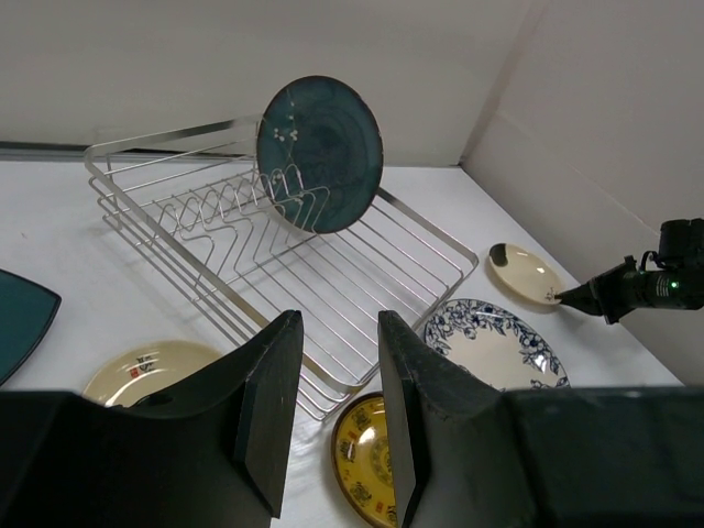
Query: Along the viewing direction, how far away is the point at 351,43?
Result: The depth is 0.727m.
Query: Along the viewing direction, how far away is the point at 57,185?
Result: The depth is 0.574m.
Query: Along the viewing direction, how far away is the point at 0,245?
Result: The depth is 0.479m.
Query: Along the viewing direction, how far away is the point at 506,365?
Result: The depth is 0.594m.
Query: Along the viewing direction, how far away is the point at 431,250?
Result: The depth is 0.754m.
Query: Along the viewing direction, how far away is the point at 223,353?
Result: The depth is 0.474m.
